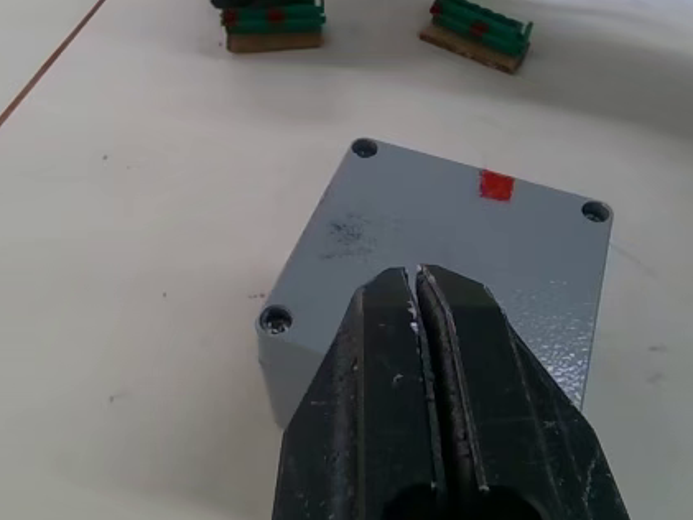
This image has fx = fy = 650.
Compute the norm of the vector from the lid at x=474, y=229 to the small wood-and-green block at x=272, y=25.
approx. 16.9 cm
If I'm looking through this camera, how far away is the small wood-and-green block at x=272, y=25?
approx. 29.0 cm
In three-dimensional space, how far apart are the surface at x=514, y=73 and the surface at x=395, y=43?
approx. 5.7 cm
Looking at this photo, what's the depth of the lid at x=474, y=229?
approx. 17.0 cm
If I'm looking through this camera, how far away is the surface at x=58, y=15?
approx. 32.1 cm
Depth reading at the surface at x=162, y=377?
approx. 20.6 cm
